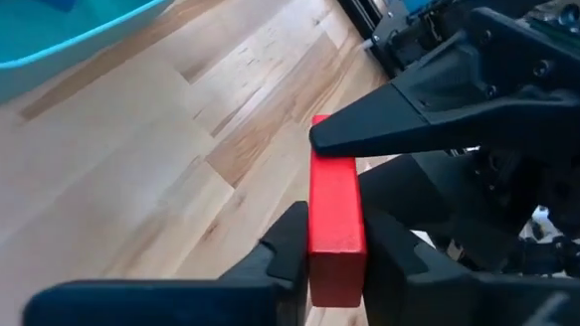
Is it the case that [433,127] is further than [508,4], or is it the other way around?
[508,4]

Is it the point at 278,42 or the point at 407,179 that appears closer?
the point at 407,179

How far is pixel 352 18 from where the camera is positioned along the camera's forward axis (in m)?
0.510

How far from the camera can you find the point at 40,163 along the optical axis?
201mm

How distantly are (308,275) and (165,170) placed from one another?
198mm

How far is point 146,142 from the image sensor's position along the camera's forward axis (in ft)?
0.809

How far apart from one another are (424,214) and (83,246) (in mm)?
200

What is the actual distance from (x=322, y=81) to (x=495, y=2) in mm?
246

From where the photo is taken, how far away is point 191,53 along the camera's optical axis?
0.295 meters

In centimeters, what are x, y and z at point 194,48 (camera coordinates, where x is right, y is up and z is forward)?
(-8.8, 10.6, 29.9)

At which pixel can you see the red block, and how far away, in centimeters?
(335,219), 8.4 centimeters

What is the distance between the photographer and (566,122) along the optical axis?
0.100 m

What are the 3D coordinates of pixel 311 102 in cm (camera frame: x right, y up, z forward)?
(2.7, 7.3, 39.0)

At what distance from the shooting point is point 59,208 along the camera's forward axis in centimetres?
20.1

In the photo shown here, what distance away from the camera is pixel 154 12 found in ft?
0.771

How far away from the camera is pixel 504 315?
3.6 cm

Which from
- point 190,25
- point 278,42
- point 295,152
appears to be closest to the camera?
point 190,25

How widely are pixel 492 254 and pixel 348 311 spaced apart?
9.07 inches
